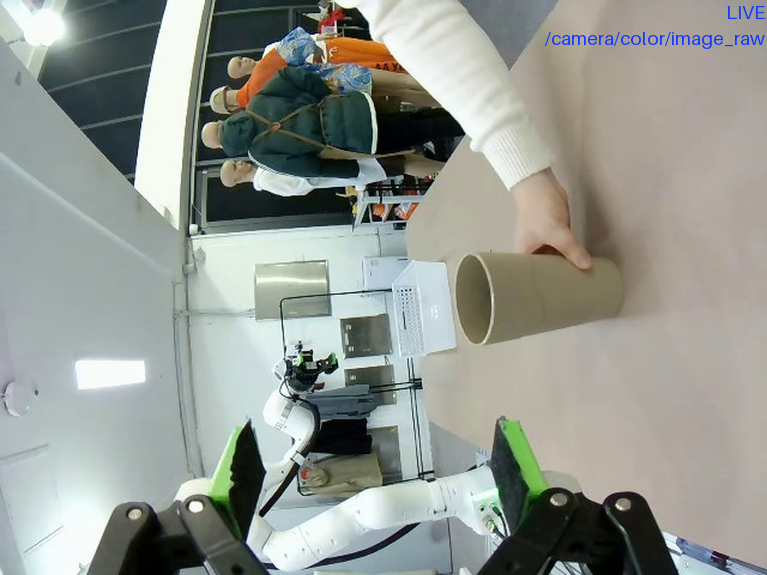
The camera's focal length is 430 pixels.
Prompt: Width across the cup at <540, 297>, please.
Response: It's about 7.2 cm across.

